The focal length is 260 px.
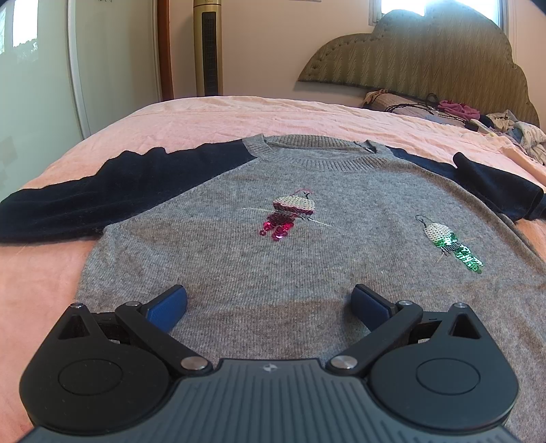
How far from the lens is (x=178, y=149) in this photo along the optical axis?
316 mm

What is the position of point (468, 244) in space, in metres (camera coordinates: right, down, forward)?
(0.179, 0.016, 0.180)

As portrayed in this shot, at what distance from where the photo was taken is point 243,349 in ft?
0.380

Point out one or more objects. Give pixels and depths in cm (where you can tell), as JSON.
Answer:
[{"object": "olive padded headboard", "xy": [426, 62], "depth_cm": 105.2}, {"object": "pale sliding door", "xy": [34, 85]}, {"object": "pink bed sheet", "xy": [239, 115], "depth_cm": 45.3}, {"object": "grey knit sweater", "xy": [273, 266], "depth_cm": 16.1}, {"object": "gold tower fan", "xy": [207, 47], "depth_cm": 95.5}]

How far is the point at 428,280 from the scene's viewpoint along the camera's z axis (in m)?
0.151

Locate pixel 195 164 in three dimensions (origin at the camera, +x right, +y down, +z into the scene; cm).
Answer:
(-8.2, -6.8, 26.3)

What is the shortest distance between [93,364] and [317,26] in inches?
59.61

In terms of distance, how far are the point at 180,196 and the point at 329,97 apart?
52.89 inches

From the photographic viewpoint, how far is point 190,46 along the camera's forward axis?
112.5 cm

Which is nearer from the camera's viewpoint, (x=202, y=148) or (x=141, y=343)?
(x=141, y=343)

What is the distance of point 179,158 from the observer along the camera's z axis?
10.66 inches

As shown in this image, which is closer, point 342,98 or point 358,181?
point 358,181

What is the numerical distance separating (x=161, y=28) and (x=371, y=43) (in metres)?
1.170

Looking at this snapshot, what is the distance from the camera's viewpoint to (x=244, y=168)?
26.5 cm

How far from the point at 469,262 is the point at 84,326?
25.0 centimetres

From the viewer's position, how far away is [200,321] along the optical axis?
0.420 ft

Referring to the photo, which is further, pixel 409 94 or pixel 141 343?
pixel 409 94

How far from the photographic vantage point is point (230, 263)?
0.162m
